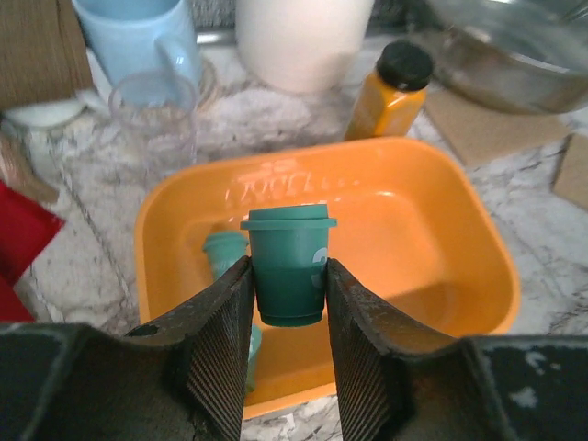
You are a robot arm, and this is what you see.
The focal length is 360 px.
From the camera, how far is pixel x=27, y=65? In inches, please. Its depth is about 10.2 inches.
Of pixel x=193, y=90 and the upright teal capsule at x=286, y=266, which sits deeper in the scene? Pixel x=193, y=90 is further away.
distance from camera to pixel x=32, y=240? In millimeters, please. About 277 millimeters.
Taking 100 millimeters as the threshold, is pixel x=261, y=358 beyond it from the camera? Yep.
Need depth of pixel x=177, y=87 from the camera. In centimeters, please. Depth: 29.7 centimeters.
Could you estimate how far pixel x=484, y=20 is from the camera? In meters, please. I'd say 0.477 meters.
